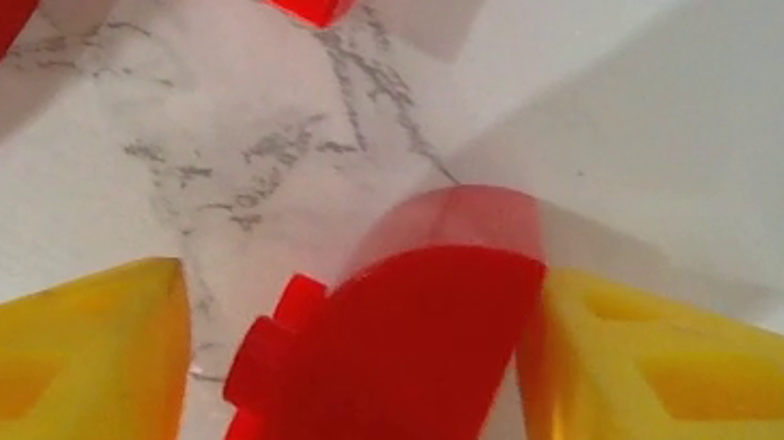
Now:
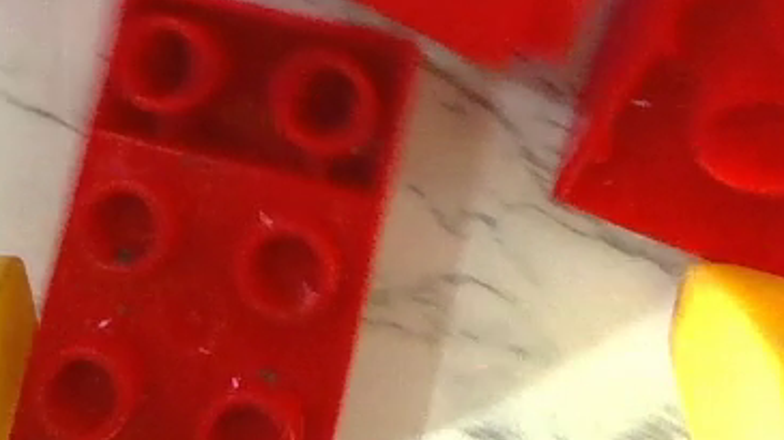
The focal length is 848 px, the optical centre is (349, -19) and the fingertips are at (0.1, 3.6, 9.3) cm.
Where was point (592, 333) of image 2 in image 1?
[227, 68]
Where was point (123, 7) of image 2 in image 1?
out of view
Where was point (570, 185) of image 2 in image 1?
out of view
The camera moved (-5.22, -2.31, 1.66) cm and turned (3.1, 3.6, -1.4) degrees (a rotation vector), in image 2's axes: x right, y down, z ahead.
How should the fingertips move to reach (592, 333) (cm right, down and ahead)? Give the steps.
In image 1: (227, 68)
Lens distortion: small
Corrected for the turn = (227, 68) rotated by (-3.1, -3.6, 1.4) degrees = (168, 112)
Parallax in x = 168 - 592 = -424 px
Pixels from centre = 168 - 349 = -181 px
Depth = (focal length * move right - pixels from centre * move ahead) / parallax = (848 * (-5.22) - (-181) * 1.66) / (-424) = (-4426.56 - (-300.46)) / (-424) = -4126.1 / (-424) = 9.7 cm
Right of the camera = (x - centre x) * depth / focal length = (592 - 349) * 9.7 / 848 = 2.8 cm
Down from the camera = (y - centre y) * depth / focal length = (333 - (-19)) * 9.7 / 848 = 4.0 cm
From the fingertips = (right, down, depth) - fingertips = (2.8, 4.0, 9.7) - (0.1, 3.6, 9.3) = (2.7, 0.4, 0.4) cm
Would the fingertips close on that exact spot? maybe
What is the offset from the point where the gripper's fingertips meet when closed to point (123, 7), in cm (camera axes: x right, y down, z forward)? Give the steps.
In image 1: out of view, so can't triangulate
Depth ~ 8.7 cm
Right of the camera = (x - centre x) * depth / focal length = (123 - 349) * 8.7 / 848 = -2.3 cm
Down from the camera = (y - centre y) * depth / focal length = (7 - (-19)) * 8.7 / 848 = 0.3 cm
From the fingertips = (right, down, depth) - fingertips = (-2.3, 0.3, 8.7) - (0.1, 3.6, 9.3) = (-2.4, -3.3, -0.6) cm
Would the fingertips close on that exact spot? no
